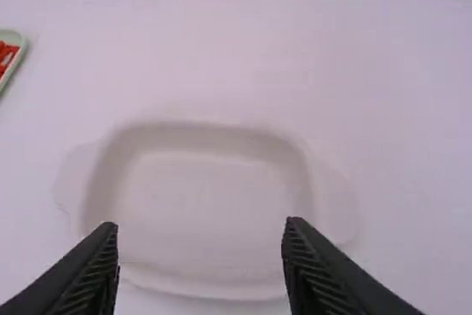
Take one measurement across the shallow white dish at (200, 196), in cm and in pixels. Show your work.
Real size: about 25.1 cm
Edge pixels: (55, 193), (356, 227)
Apparent size = sqrt((356 - 55)^2 + (227 - 193)^2) = 303 px
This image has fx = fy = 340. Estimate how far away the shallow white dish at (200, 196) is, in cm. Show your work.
Depth = focal length * real size / apparent size = 340 * 25.1 / 303 = 28.2 cm
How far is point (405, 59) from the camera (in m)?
0.39
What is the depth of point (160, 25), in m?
0.45
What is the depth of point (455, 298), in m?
0.25
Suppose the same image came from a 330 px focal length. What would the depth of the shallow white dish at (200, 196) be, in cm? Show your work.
Depth = focal length * real size / apparent size = 330 * 25.1 / 303 = 27.3 cm
